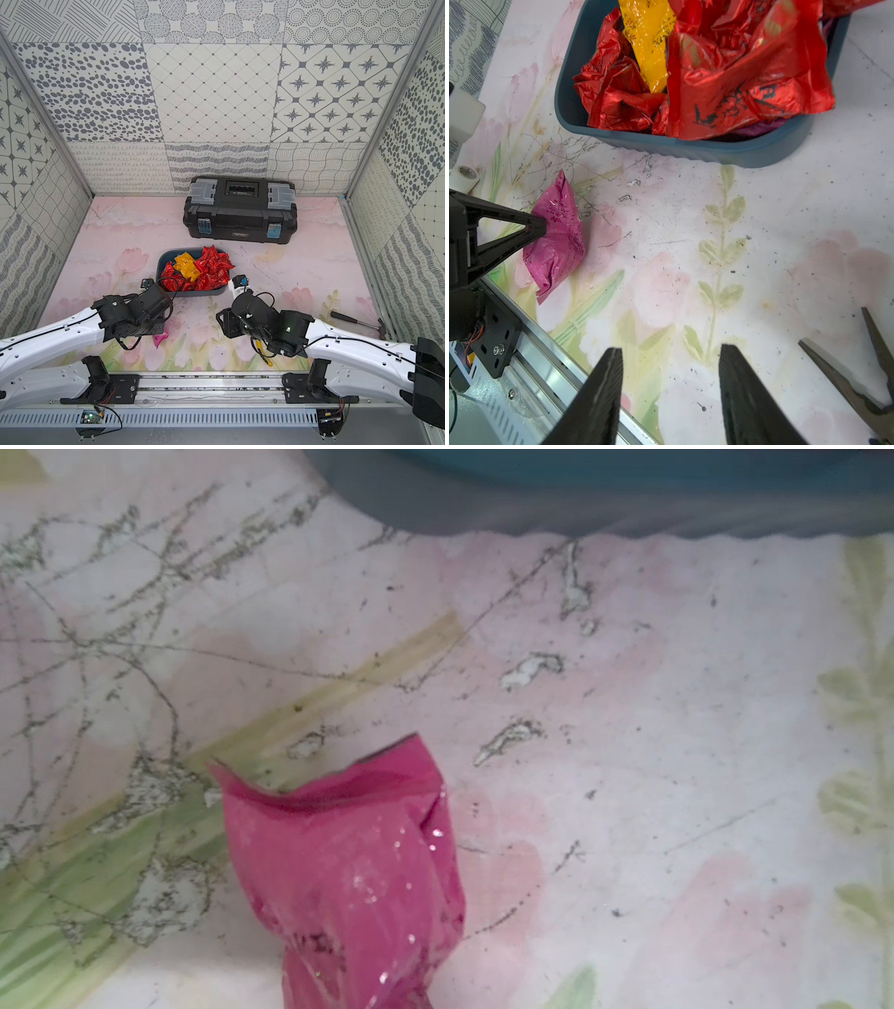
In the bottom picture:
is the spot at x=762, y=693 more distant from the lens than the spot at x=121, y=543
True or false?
true
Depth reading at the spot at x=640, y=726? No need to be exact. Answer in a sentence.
The z-distance from the camera to the spot at x=640, y=726 is 16 cm.
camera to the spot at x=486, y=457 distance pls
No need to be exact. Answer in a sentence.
The spot at x=486, y=457 appears at a camera distance of 7 cm.
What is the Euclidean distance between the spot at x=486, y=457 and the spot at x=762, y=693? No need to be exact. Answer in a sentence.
A string stretched from the spot at x=486, y=457 to the spot at x=762, y=693 would measure 13 cm.
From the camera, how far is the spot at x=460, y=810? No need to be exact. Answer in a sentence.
Along the camera's viewing axis, the spot at x=460, y=810 is 14 cm out.
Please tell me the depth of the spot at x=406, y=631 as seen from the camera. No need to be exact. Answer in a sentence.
By my estimate, the spot at x=406, y=631 is 14 cm from the camera.
